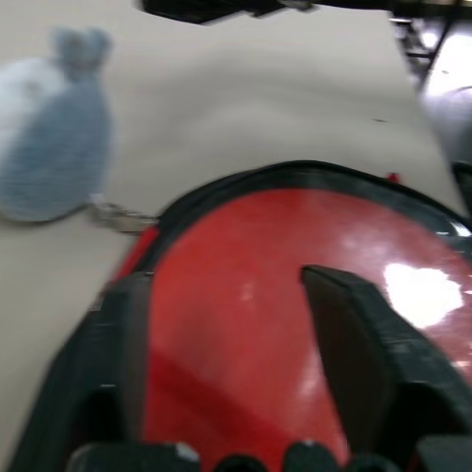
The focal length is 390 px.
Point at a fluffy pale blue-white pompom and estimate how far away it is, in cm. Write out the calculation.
Pixel: (42, 151)
Edges: (41, 58), (41, 220)
Size in the image = 220 - 58 = 162 px
Actual size ≈ 7.5 cm
Depth = focal length * actual size / size in the image = 390 * 7.5 / 162 = 18.1 cm
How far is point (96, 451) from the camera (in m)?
0.06
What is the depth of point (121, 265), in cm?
17.7
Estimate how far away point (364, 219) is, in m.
0.19
